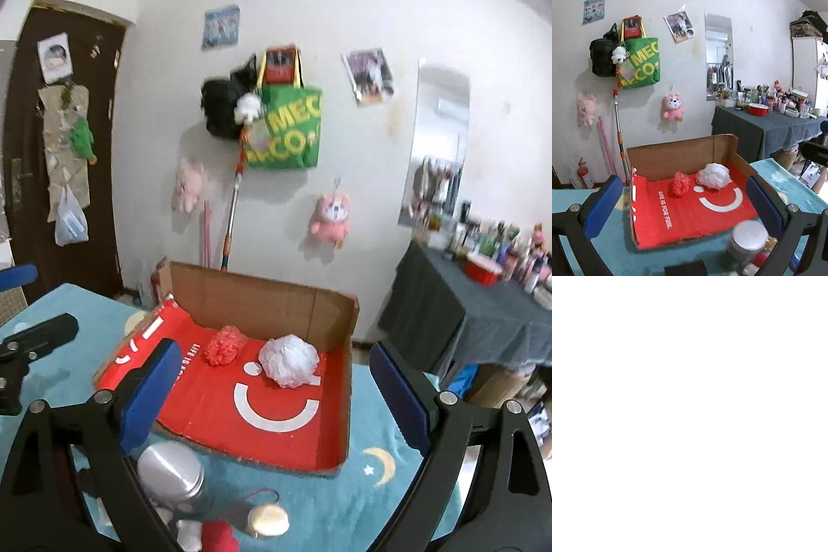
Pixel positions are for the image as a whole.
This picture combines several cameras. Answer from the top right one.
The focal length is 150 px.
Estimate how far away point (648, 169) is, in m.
0.47
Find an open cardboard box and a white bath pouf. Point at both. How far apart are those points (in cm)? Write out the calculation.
Open cardboard box: pixel (681, 157), depth ≈ 48.1 cm
White bath pouf: pixel (714, 175), depth ≈ 43.4 cm
Gap across the image ≈ 11.2 cm
Depth gap = 48.1 − 43.4 = 4.7 cm
Distance = √(gap across the image² + depth gap²) = √(11.2² + 4.7²) = 12.1 cm
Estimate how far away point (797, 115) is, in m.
1.09
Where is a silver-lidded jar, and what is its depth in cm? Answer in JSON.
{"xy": [746, 240], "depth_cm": 16.6}
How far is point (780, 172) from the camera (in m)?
0.48
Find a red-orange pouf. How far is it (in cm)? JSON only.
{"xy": [681, 184], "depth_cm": 40.9}
